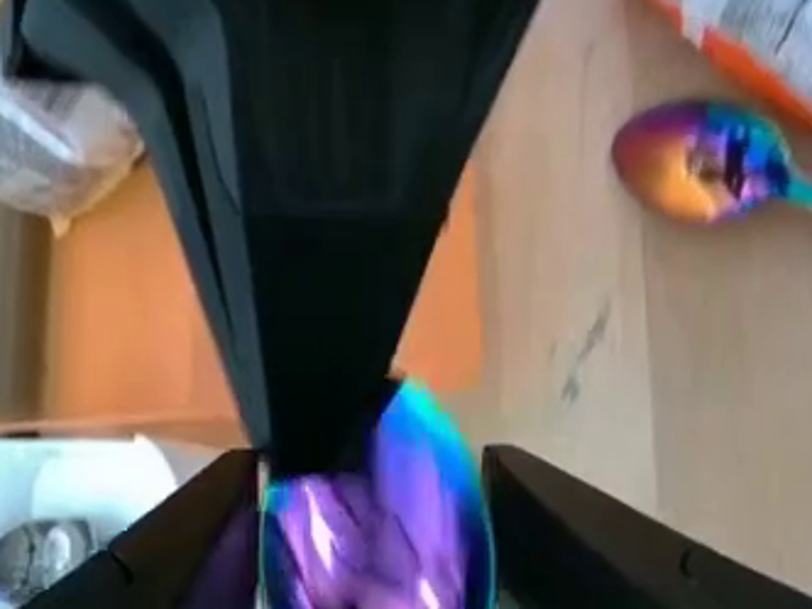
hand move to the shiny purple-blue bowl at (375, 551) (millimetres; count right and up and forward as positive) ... (1, -5, -12)
